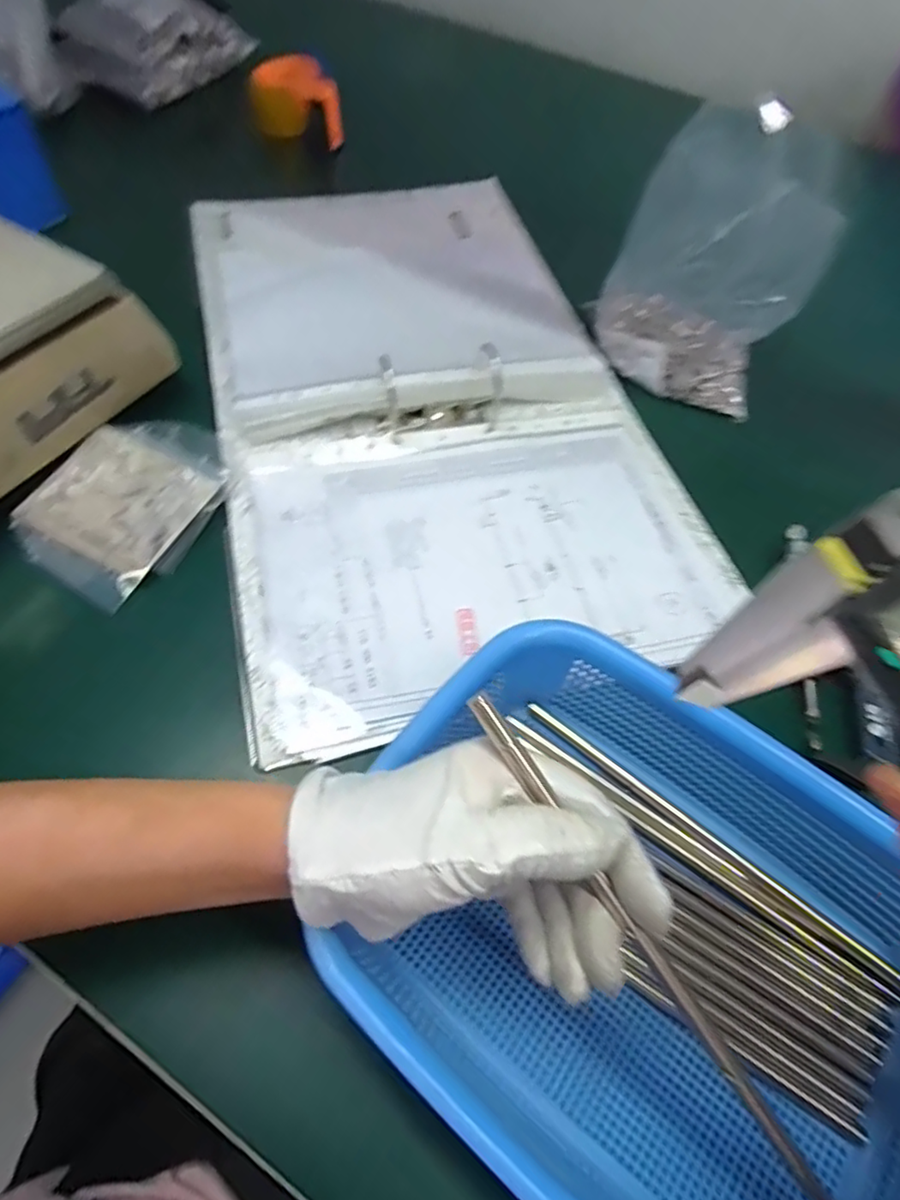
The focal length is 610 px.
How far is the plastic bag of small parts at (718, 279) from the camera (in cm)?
50.2
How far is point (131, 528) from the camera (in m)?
0.437
